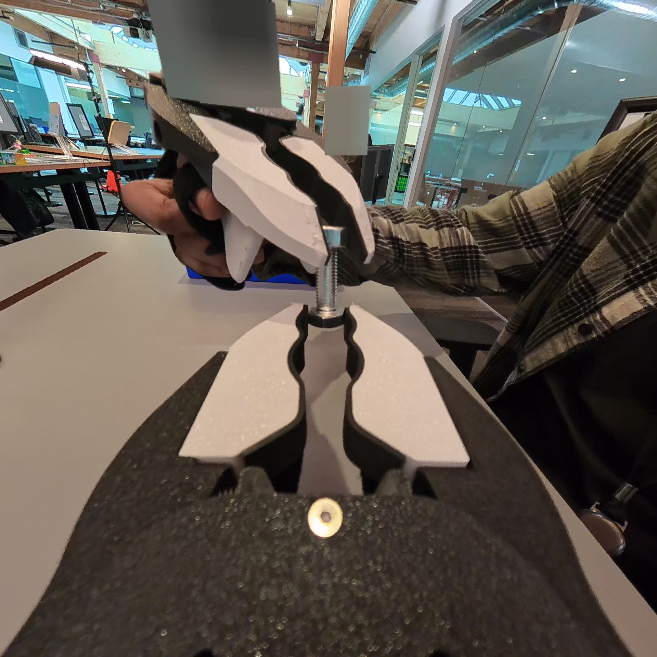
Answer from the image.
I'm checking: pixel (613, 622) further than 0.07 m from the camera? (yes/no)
yes

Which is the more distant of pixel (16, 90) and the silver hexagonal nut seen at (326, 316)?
That's pixel (16, 90).

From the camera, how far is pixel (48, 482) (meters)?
Close to 0.189 m.

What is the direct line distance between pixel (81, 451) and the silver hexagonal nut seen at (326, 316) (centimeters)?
Just about 22.8 cm.

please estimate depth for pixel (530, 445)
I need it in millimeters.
That's 328 mm.

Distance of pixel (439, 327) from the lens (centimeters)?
Depth: 54.3 cm.

